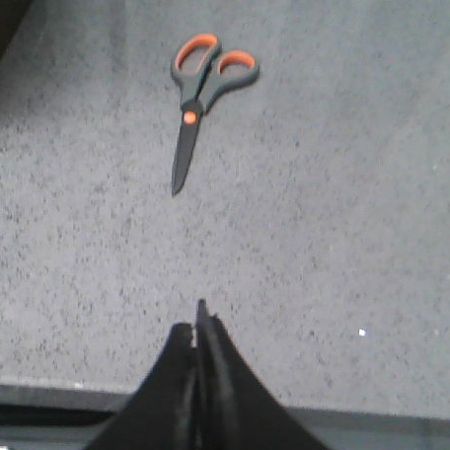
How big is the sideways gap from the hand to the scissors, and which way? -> right: 0.6 cm
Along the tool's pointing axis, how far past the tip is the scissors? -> 34.9 cm
